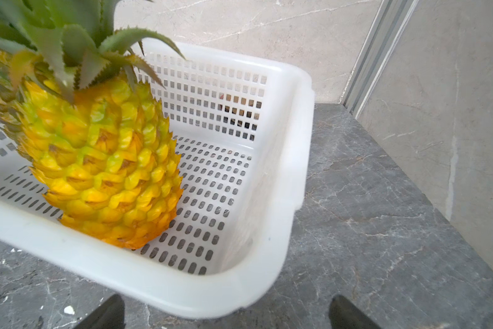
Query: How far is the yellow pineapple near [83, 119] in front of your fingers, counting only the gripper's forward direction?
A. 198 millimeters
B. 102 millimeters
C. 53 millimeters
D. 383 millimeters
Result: C.
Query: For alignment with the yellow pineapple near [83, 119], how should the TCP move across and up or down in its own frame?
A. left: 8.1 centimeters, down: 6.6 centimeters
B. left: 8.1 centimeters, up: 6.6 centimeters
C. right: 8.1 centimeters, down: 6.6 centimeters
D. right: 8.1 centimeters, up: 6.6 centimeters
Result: B.
